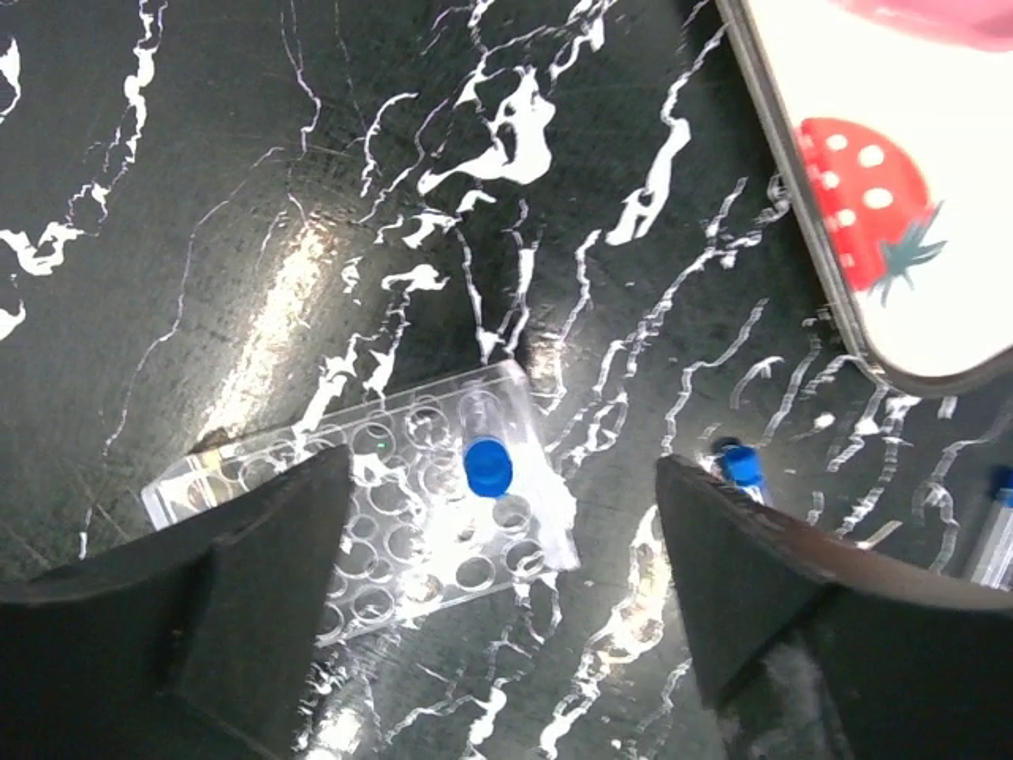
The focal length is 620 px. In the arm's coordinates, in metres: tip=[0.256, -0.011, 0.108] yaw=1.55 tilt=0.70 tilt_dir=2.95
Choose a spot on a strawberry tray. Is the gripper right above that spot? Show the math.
Strawberry tray: pixel (880, 95)
Spot straight below the gripper: (496, 456)
Gap right in the image ≈ 0.157 m
Gap up in the image ≈ 0.115 m
Image right, in the arm's axes = (cos(yaw), sin(yaw)) = (cos(1.55), sin(1.55)) = (0.021, 1.000)
Image up, in the arm's axes = (-sin(yaw), cos(yaw)) = (-1.000, 0.021)
Move = gap right * image right + gap up * image up = 0.157 * (0.021, 1.000) + 0.115 * (-1.000, 0.021) = (-0.112, 0.159) m
Target = tip + move = (0.256, -0.011) + (-0.112, 0.159) = (0.144, 0.148) m
Length of the move = sqrt((-0.112)^2 + 0.159^2) = 0.194 m
Lined up (within 0.02 m)? 0.194 >= 0.02, so no
